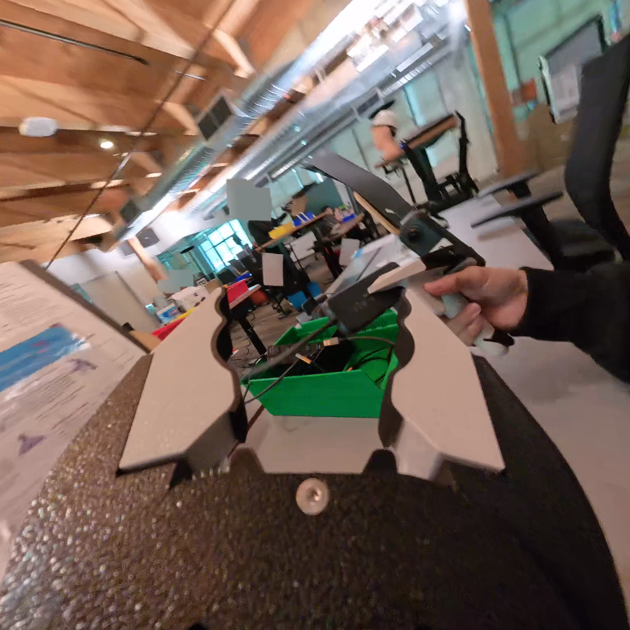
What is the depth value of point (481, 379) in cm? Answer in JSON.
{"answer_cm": 8.0}

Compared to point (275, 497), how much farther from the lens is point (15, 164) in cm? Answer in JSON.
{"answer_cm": 326.2}

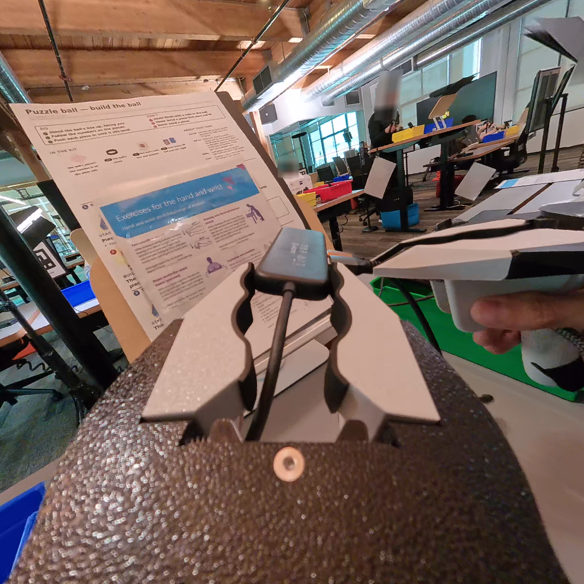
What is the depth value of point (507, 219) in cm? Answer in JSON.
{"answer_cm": 16.8}

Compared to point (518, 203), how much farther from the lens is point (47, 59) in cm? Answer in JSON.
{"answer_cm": 247.8}

